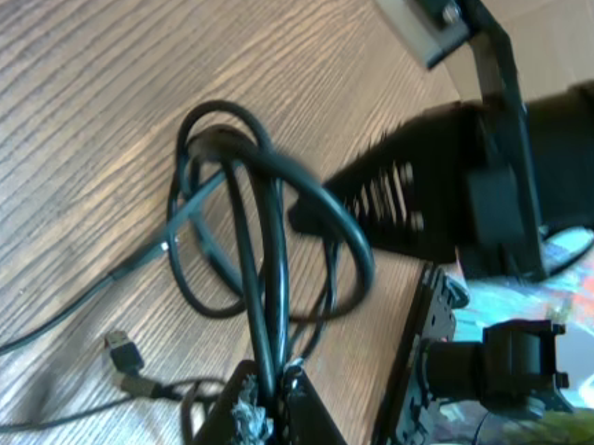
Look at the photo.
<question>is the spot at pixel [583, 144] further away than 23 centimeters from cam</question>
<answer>No.</answer>
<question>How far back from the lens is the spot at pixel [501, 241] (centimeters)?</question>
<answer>16.6 centimeters.</answer>
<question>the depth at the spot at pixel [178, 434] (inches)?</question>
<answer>11.8 inches.</answer>
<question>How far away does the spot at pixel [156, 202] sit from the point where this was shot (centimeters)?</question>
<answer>32.0 centimeters.</answer>
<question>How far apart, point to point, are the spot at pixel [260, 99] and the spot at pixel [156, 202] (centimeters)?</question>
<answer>16.4 centimeters.</answer>
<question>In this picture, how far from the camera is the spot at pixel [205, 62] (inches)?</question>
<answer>15.0 inches.</answer>
